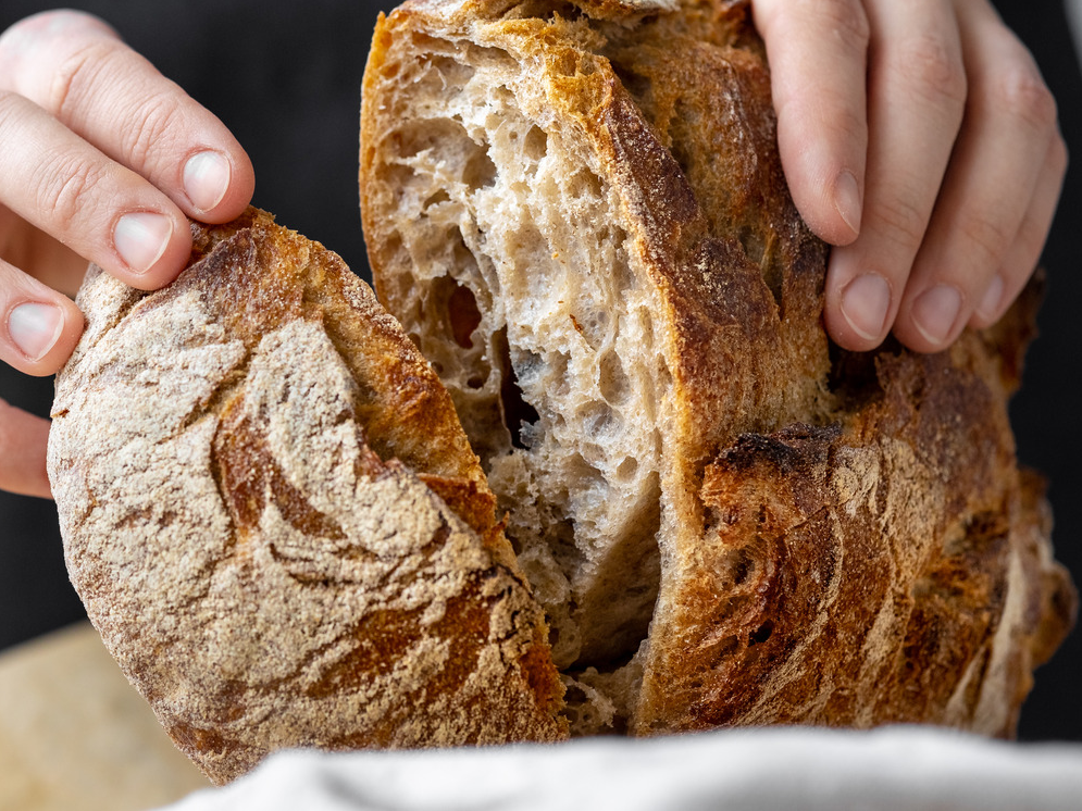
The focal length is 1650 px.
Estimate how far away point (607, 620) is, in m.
0.34
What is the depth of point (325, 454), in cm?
30.9
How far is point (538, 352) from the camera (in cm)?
33.9
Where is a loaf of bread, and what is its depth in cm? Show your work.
Position in the image: (544, 422)
Opposite edges: (57, 408), (1010, 436)
Size in pixels = sqrt((1010 - 57)^2 + (436 - 408)^2) = 953 px
Actual size: about 19.0 cm
Distance = focal length * actual size / size in pixels = 1650 * 19.0 / 953 = 32.9 cm
